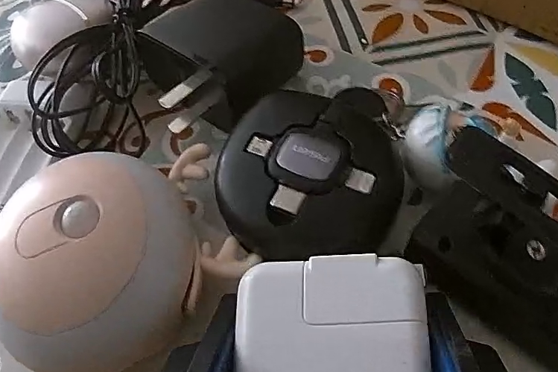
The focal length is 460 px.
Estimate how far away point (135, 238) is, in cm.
10.7
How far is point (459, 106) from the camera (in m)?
0.170
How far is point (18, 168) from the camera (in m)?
0.148
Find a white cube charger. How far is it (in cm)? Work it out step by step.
Pixel: (331, 334)
Edges: (234, 353), (429, 348)
Apparent span = √((429 − 234)² + (353 − 348)²) = 195 px
True span ≈ 4.0 cm
Depth = focal length × true span ÷ apparent span = 460 × 4.0 ÷ 195 = 9.4 cm
